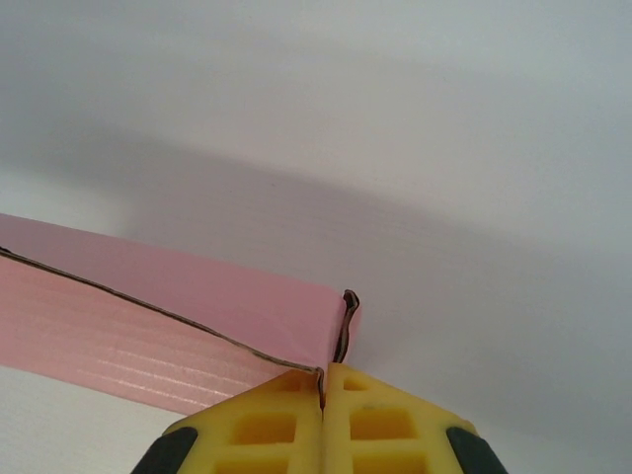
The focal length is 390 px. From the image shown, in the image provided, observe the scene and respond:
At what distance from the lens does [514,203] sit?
0.710 feet

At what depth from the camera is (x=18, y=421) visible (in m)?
0.194

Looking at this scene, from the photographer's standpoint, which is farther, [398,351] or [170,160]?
[170,160]

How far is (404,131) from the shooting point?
23.8 cm

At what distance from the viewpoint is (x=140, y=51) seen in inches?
10.92

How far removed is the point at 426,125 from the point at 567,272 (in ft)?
0.376

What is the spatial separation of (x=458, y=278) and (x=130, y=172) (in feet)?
0.677

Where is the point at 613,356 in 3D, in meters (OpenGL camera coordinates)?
(0.144, -0.058, -0.185)

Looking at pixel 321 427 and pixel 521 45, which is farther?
pixel 521 45

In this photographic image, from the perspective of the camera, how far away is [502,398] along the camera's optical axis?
0.183 metres

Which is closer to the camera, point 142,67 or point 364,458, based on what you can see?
point 364,458

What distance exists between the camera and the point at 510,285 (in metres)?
0.201

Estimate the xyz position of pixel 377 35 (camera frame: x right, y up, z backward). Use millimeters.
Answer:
(42, 140, -266)

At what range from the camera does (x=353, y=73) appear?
0.256 m

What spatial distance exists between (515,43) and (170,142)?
238mm

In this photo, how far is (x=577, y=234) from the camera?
208 mm

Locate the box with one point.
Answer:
(197, 306)

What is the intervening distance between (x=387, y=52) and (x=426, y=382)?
209 millimetres
